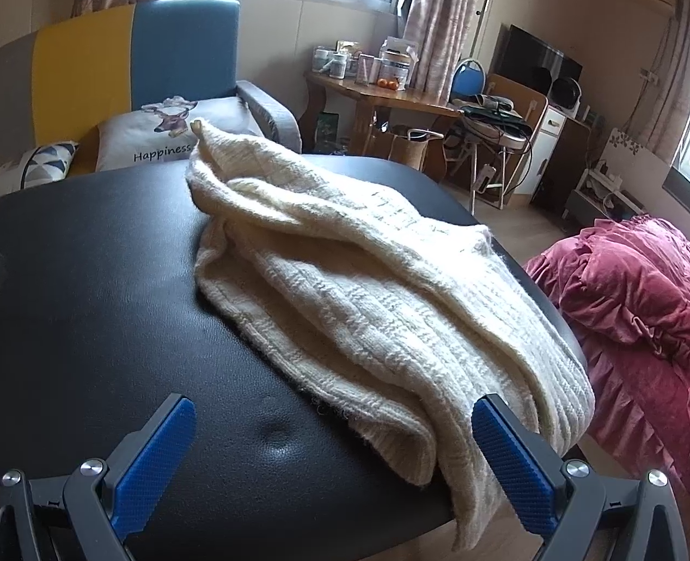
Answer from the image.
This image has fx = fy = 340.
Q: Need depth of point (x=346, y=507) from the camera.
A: 17.3 cm
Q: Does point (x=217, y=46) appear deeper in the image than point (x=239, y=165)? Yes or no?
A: yes
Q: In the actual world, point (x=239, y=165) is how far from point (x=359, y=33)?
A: 142.1 cm
